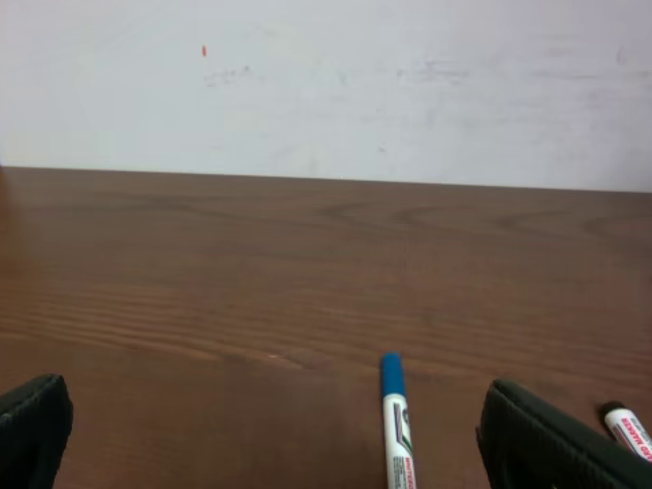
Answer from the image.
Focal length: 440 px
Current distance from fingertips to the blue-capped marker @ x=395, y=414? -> about 7.8in
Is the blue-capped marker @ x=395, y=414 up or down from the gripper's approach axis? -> down
